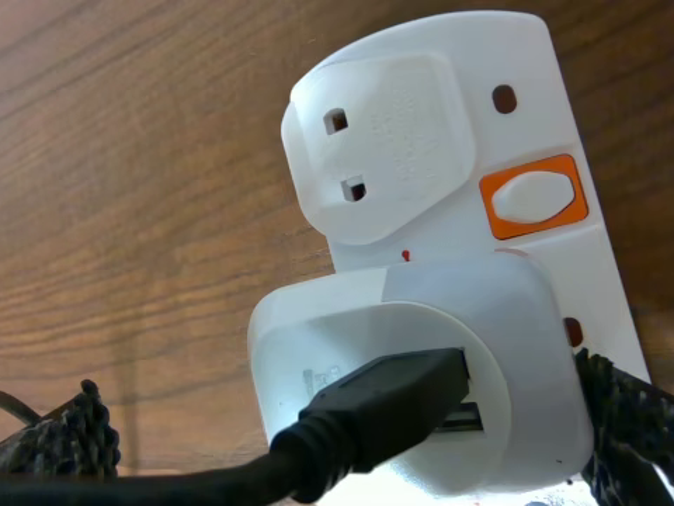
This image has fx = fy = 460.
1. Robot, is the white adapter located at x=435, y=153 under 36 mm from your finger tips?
no
